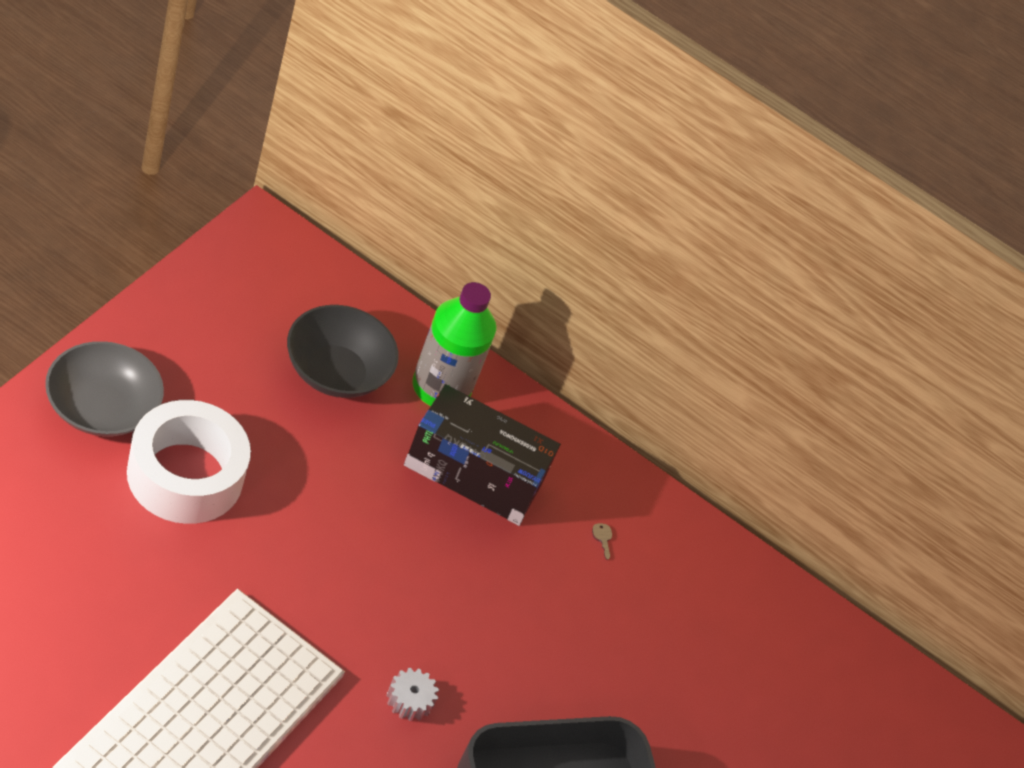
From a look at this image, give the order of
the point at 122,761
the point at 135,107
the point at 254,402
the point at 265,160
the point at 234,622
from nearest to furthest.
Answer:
1. the point at 122,761
2. the point at 234,622
3. the point at 254,402
4. the point at 265,160
5. the point at 135,107

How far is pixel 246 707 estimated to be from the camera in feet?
5.789

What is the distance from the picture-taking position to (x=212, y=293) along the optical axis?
207.4cm

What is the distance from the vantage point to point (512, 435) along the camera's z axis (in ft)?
6.457

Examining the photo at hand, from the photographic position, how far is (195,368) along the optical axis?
6.584ft

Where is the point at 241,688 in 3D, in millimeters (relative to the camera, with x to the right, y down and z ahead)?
(-246, 277, 1775)

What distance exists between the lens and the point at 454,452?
6.405 ft

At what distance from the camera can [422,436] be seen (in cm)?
195.6

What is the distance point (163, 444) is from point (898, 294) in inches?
28.59

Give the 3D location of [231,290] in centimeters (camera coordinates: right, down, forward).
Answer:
(-29.9, -10.0, 208.3)

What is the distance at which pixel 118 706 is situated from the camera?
5.696 feet

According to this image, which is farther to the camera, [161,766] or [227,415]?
[227,415]

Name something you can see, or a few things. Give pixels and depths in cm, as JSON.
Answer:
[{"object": "bowl", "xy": [342, 350], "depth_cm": 206.6}]

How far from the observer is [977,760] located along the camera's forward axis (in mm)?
1957

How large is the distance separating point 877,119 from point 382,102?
1854mm

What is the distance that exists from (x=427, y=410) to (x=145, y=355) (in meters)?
0.297

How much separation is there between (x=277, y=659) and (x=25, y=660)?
0.741ft

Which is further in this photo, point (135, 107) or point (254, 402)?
point (135, 107)
